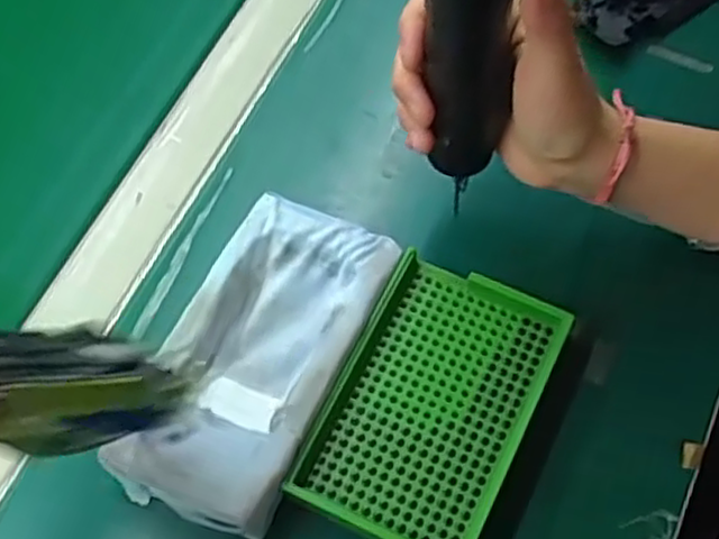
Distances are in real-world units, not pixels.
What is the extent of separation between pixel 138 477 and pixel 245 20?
294 millimetres

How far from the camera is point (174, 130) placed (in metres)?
0.47

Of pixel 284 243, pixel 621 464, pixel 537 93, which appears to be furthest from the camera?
pixel 284 243

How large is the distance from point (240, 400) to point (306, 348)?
4.0cm

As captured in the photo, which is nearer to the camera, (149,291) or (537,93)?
(537,93)

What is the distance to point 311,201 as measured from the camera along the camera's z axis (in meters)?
0.47

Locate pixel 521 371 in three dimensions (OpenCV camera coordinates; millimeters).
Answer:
(80, 50, 389)

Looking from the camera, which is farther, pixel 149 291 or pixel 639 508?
pixel 149 291

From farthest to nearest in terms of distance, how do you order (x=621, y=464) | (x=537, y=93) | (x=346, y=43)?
(x=346, y=43) → (x=621, y=464) → (x=537, y=93)

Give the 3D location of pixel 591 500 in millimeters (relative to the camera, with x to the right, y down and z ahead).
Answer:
(109, 109, 365)

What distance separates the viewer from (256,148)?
0.47 metres

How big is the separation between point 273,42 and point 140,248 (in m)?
0.16

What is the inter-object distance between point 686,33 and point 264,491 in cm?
37.0

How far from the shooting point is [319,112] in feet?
1.63

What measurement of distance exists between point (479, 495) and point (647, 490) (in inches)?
3.26

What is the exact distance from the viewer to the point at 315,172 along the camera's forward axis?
0.47 metres

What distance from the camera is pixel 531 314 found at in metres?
0.40

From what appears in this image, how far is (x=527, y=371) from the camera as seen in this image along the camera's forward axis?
38.9 cm

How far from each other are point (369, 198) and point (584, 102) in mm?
147

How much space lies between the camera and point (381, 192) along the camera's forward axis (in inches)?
17.77

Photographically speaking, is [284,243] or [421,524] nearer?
[421,524]

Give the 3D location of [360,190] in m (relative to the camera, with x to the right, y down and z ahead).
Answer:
(0.001, -0.044, 0.460)

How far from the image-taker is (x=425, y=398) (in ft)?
1.27
